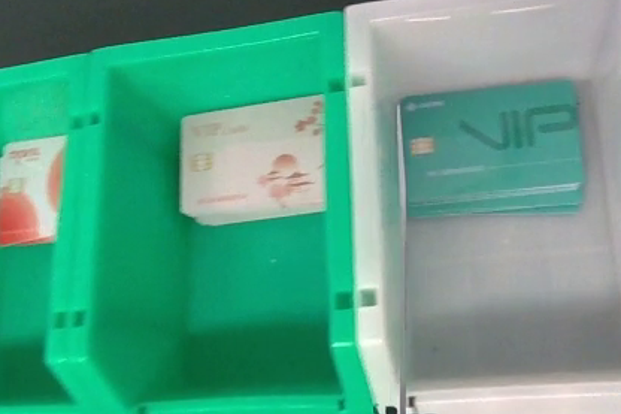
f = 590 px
### The teal credit card seen at <496, 150> width?
A) 4.6 cm B) 8.4 cm
B)

### Depth of the teal credit card seen at <496, 150> from the viewer?
A) 10.7 cm B) 17.4 cm C) 28.4 cm D) 6.5 cm
C)

